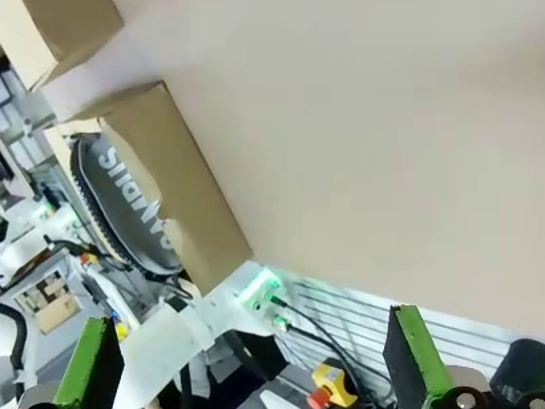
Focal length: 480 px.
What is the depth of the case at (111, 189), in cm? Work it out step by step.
True size ≈ 21.4 cm
Endpoints: (78, 133), (165, 281)
Apparent size = sqrt((165 - 78)^2 + (281 - 133)^2) = 172 px
Depth = focal length * true size / apparent size = 480 * 21.4 / 172 = 59.7 cm
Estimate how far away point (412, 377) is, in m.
0.108
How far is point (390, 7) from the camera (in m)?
0.245
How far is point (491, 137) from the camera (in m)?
0.242
